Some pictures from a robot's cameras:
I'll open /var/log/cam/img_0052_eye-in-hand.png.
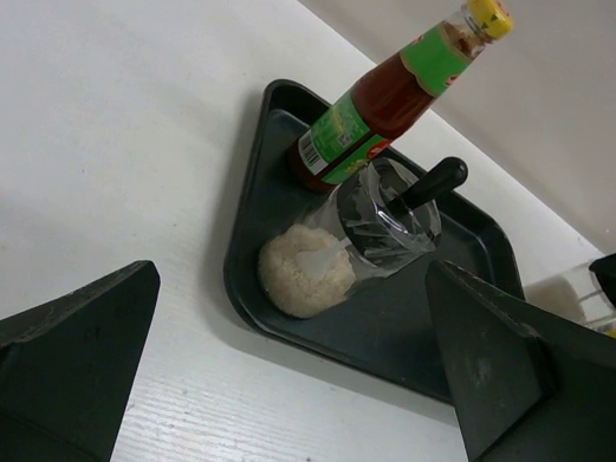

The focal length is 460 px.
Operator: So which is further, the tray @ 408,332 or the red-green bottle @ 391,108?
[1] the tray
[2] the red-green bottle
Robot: 1
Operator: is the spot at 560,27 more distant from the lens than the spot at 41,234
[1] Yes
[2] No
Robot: 1
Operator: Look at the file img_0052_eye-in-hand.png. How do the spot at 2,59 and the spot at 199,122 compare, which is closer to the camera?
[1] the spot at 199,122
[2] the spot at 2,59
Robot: 2
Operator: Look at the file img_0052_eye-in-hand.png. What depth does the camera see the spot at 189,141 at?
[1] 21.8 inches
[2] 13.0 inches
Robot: 2
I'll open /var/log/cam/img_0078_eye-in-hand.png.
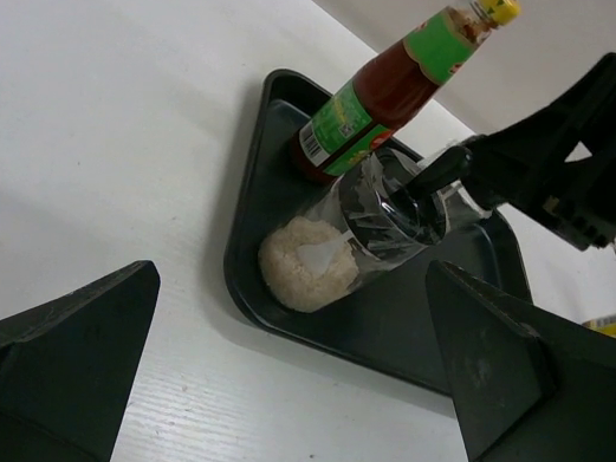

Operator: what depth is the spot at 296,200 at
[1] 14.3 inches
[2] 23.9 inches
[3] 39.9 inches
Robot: 1
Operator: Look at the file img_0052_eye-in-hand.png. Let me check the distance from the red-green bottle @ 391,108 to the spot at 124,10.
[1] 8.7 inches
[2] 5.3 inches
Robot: 1
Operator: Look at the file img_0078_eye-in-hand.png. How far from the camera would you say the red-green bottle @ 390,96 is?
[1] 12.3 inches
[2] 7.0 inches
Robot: 1
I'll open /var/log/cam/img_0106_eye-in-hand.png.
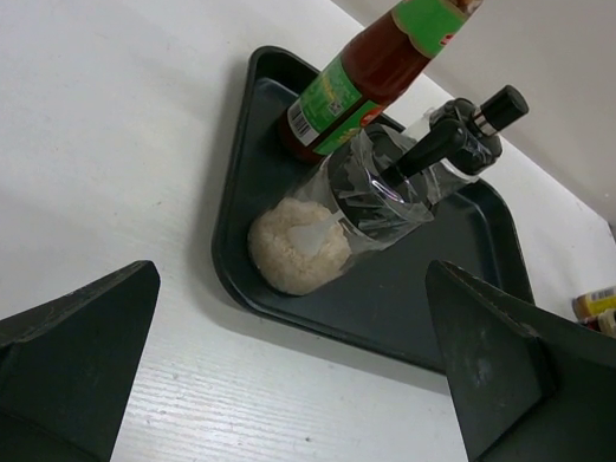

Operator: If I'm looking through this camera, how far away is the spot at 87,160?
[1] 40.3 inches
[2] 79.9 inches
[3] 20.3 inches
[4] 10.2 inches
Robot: 4
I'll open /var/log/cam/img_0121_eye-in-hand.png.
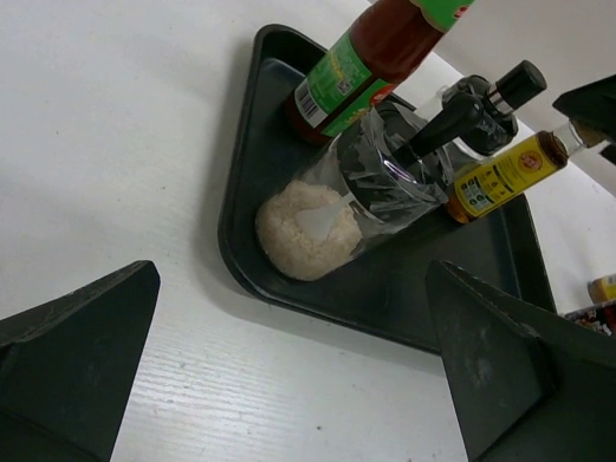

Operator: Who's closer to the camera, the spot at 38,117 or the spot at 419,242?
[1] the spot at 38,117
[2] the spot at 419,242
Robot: 1
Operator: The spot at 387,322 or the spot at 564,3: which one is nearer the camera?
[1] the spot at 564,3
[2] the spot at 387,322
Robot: 2
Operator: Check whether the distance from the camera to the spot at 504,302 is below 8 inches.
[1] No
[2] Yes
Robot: 2
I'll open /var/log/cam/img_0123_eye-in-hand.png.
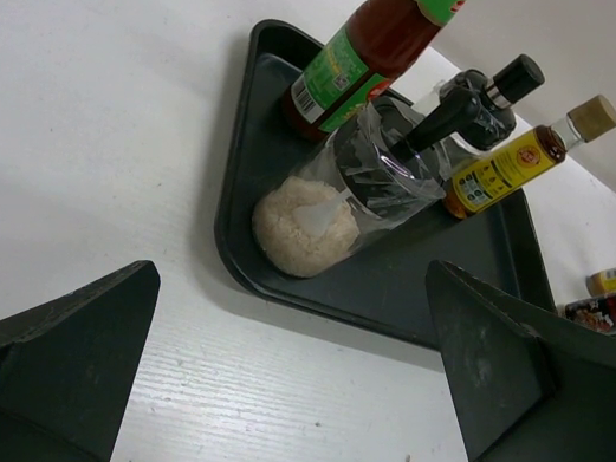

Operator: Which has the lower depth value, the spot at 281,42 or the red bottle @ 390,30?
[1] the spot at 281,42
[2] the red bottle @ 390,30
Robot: 2
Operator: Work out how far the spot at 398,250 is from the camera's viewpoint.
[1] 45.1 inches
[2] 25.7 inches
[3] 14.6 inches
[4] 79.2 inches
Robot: 3
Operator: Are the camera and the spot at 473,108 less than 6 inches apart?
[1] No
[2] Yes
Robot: 1
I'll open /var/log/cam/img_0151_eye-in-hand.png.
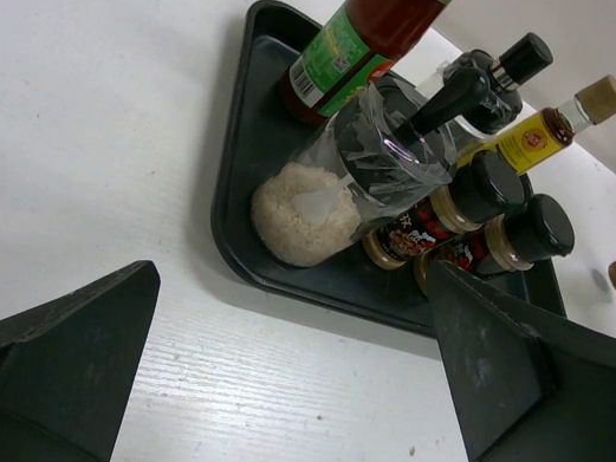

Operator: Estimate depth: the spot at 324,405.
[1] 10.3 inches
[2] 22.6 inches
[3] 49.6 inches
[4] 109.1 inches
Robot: 1
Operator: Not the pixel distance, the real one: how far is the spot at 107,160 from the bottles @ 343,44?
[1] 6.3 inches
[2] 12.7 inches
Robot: 1
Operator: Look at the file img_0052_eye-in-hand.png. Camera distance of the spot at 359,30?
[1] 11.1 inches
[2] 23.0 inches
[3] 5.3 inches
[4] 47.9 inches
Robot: 2
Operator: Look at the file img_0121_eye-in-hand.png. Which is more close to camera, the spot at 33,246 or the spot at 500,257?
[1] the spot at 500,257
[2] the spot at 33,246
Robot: 2
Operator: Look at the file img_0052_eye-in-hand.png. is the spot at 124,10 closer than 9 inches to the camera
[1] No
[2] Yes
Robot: 1
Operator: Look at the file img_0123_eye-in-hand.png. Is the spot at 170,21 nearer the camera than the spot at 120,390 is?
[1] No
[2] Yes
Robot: 1
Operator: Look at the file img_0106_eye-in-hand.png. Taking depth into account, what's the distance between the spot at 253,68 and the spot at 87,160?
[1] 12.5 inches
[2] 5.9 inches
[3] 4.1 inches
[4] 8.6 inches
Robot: 2
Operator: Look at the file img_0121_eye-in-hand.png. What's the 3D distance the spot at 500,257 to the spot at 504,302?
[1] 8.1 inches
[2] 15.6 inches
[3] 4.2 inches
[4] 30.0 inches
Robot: 2
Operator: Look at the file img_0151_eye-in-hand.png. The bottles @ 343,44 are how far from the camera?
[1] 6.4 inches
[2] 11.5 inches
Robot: 2
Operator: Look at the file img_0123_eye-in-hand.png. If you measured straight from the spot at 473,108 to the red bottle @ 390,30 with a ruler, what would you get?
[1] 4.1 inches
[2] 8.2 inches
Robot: 1
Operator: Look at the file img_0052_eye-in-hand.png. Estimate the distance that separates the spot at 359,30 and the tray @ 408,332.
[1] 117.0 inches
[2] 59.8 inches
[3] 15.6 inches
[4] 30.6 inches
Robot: 3
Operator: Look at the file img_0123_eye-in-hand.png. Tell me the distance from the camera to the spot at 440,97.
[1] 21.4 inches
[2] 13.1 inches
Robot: 2
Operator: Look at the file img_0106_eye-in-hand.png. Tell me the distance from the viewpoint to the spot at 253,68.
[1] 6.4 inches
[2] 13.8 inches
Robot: 2
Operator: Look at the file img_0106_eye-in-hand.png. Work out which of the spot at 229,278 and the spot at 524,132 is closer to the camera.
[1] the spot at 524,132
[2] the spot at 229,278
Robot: 2
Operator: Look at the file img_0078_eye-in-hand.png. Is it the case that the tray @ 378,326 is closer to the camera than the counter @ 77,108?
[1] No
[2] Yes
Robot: 1
